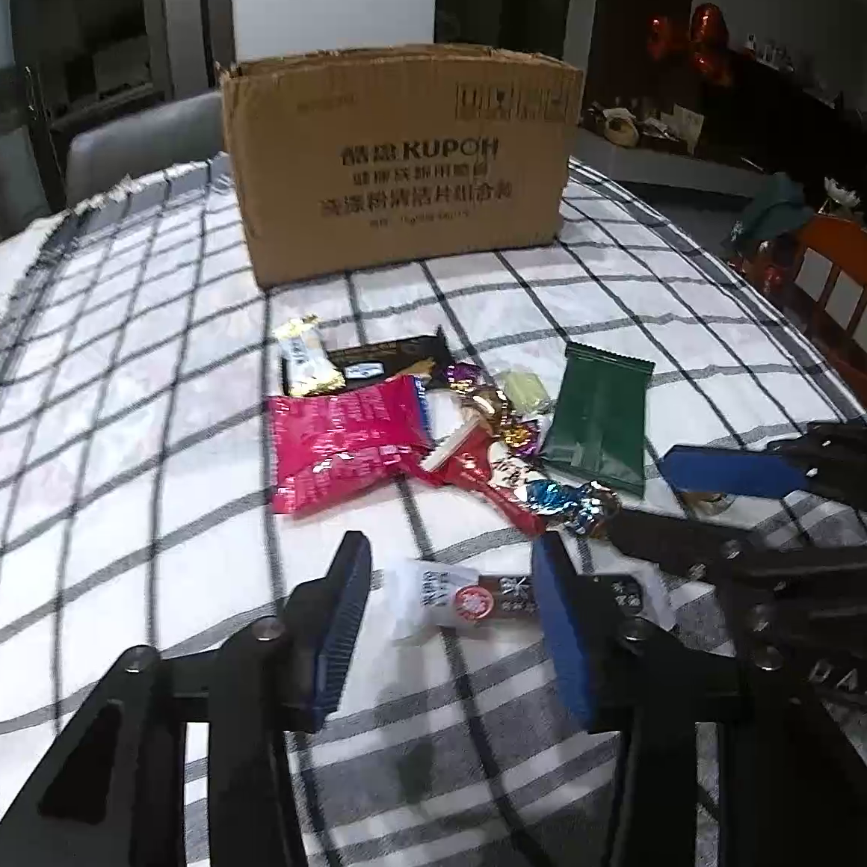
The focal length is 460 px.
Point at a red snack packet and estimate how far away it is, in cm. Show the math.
Pixel: (337, 445)
Edges: (276, 456), (425, 431)
Apparent span = √((425 − 276)² + (456 − 431)²) = 151 px
Actual span ≈ 6.6 cm
Distance = focal length × actual span ÷ apparent span = 460 × 6.6 ÷ 151 = 20.1 cm
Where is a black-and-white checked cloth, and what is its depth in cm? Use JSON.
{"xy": [96, 513], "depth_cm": 17.6}
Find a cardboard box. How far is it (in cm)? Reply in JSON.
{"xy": [403, 152], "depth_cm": 24.6}
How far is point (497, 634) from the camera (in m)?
0.158
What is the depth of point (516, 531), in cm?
18.7
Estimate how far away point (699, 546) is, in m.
0.114
